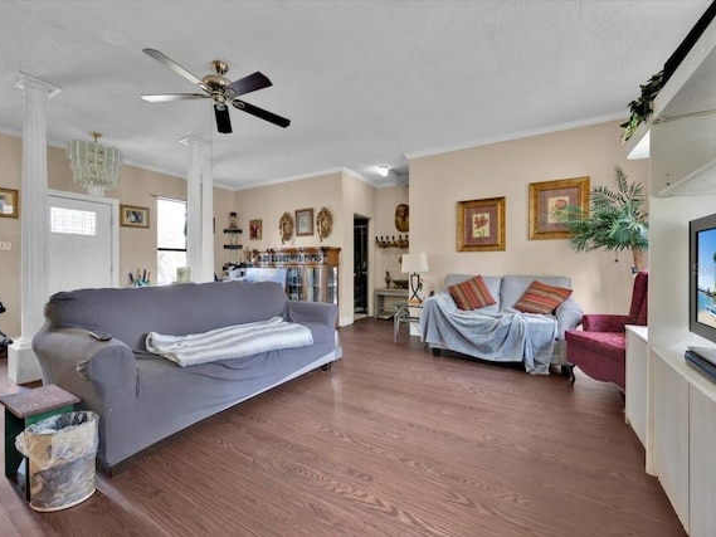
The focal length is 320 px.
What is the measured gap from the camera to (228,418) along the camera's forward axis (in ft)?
7.16

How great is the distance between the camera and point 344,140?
428 cm

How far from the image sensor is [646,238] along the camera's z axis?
9.18ft

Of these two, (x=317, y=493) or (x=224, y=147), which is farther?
(x=224, y=147)

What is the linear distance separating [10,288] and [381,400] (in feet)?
15.5

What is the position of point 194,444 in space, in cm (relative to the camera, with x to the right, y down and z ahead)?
(-95, 102, 186)

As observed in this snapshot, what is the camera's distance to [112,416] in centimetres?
154

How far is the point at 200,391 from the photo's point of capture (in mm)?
1935

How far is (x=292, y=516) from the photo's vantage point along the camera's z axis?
1.34m

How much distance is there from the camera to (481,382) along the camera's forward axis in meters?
2.85

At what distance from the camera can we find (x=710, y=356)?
3.86 ft

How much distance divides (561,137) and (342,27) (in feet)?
9.94

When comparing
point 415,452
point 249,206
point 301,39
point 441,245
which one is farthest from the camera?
point 249,206

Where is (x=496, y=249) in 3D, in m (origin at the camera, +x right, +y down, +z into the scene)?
(1.81, -0.25, 4.27)

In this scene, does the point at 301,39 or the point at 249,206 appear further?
the point at 249,206

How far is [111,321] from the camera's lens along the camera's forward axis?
2.10m

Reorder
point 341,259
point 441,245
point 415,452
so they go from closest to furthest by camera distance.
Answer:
point 415,452 → point 441,245 → point 341,259

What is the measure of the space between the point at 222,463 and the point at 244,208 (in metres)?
5.73

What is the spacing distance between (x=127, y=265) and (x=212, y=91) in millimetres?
3868

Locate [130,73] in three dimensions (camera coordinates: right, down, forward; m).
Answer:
(-1.96, -1.68, 2.75)

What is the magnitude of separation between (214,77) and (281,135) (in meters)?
1.77

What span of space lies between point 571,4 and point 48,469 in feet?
12.2

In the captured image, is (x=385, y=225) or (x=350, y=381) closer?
(x=350, y=381)
